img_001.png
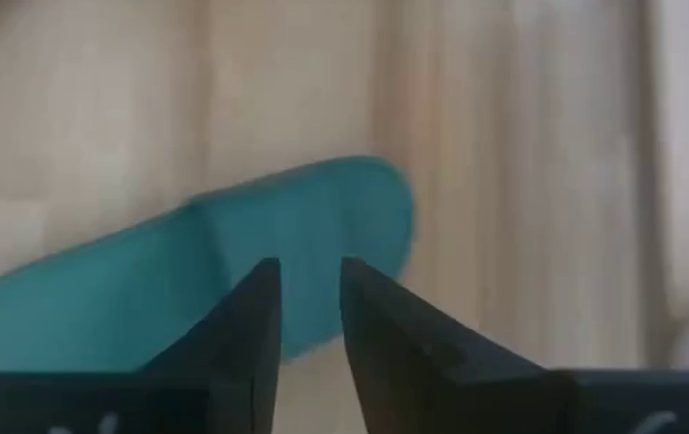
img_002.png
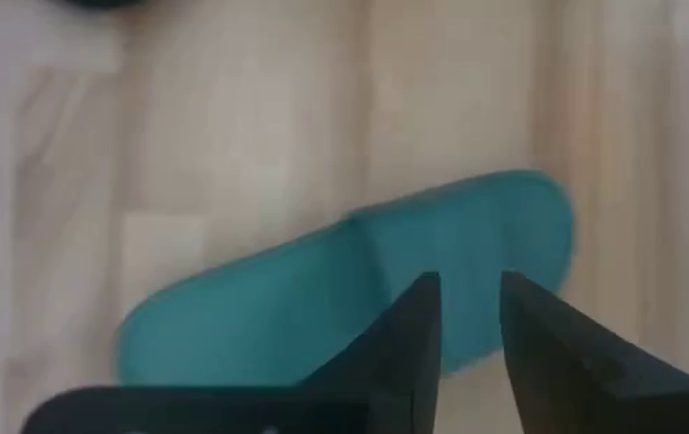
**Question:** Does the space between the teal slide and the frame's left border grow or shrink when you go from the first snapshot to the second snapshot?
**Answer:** grow

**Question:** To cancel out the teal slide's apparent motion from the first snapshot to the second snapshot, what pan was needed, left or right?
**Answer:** right

